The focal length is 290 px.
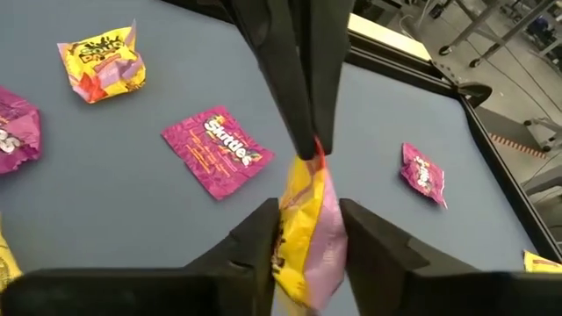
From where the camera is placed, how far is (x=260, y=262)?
0.217ft

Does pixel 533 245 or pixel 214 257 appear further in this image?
pixel 533 245

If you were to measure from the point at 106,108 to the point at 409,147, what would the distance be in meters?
0.37

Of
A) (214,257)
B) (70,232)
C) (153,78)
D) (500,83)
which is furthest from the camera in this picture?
(500,83)

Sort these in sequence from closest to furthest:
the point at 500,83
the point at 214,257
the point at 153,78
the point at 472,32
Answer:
the point at 214,257, the point at 153,78, the point at 472,32, the point at 500,83

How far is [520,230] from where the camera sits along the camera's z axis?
1.347 ft

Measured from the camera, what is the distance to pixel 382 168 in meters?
0.35

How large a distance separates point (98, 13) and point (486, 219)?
0.54 metres

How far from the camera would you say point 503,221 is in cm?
40.3

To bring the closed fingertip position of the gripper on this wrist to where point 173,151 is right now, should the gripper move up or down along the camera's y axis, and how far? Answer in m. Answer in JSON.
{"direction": "up", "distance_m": 0.025}

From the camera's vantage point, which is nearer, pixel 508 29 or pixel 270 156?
pixel 270 156

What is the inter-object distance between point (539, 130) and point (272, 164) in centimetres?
412.7

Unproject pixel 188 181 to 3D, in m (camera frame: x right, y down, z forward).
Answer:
(-0.080, 0.019, 0.238)

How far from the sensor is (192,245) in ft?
0.70

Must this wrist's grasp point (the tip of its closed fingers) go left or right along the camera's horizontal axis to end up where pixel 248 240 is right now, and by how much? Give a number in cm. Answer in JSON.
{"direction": "left", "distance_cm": 1.9}

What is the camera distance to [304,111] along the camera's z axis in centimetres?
8.7

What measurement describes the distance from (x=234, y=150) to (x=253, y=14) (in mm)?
196

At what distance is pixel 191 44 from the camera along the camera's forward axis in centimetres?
33.0

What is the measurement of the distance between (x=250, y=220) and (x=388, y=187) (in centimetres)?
29.2

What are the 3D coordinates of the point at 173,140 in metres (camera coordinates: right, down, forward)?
(-0.098, -0.017, 0.252)

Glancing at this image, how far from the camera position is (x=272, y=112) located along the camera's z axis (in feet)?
1.06

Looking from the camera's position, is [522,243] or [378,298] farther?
[522,243]

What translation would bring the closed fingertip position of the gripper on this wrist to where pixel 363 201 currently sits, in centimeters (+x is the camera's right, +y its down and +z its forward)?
(7.6, 2.8, 20.1)

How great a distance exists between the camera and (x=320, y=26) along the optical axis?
8.2 centimetres

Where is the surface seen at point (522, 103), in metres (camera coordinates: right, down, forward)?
(2.937, -0.684, 3.442)

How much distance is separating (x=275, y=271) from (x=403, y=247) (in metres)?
0.04

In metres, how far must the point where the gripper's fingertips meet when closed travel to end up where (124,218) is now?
0.16
